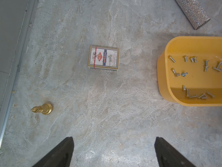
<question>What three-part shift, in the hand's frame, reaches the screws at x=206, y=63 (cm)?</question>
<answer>You'd move 28.3 centimetres right, 2.0 centimetres up and 22.6 centimetres forward.</answer>
